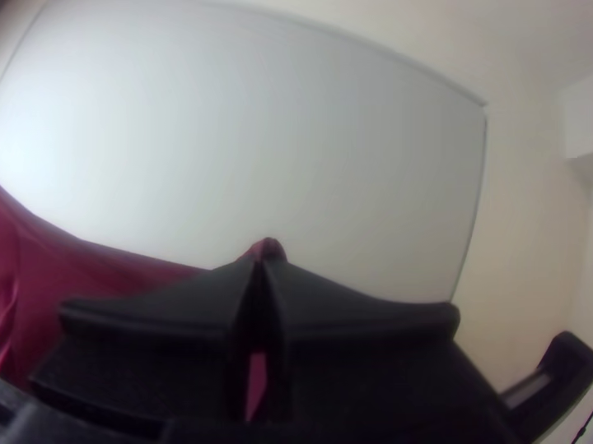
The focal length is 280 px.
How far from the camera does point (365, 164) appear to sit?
698mm

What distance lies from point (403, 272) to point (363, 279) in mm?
122

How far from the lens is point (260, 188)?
0.665 meters

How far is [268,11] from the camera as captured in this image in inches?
24.71

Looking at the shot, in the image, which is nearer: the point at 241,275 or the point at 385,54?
the point at 241,275

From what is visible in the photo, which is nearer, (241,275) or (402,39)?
(241,275)

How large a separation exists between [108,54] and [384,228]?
0.934 m

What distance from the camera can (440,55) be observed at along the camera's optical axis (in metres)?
0.679

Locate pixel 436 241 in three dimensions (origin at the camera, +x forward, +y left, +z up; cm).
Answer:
(74.7, -40.3, -6.5)

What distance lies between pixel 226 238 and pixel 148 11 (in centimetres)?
72.4

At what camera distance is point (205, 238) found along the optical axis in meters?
0.654

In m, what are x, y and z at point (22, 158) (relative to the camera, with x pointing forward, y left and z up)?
(0.567, 0.869, 0.175)

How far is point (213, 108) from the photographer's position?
2.081 ft

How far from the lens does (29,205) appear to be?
578 millimetres

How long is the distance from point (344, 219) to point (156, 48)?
69.0 cm

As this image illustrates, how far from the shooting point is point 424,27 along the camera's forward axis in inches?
25.66

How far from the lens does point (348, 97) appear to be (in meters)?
0.676

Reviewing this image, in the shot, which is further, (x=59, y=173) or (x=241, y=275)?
(x=59, y=173)

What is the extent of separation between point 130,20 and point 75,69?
23.5cm

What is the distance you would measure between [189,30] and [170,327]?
0.834 metres

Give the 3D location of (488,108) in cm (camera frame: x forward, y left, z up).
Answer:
(72.8, -65.9, 34.8)
